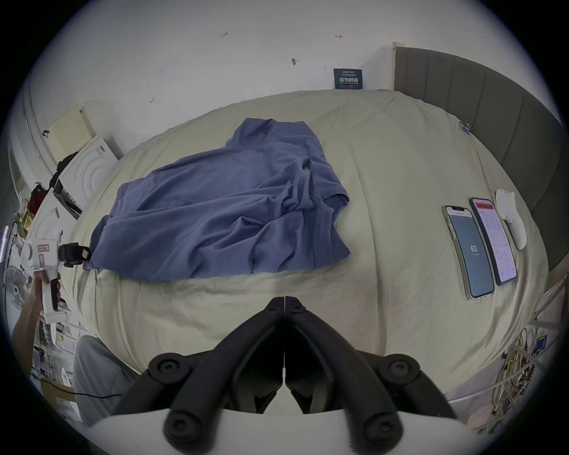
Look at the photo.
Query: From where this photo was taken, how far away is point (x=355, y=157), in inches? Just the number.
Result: 10.5
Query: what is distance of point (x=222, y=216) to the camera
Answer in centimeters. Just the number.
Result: 20.1
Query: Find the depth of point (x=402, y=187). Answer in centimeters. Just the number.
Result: 21.5
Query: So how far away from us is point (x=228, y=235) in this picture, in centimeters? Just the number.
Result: 19.1
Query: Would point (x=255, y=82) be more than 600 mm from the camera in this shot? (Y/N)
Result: Y
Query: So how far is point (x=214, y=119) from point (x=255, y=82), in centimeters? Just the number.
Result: 42.5
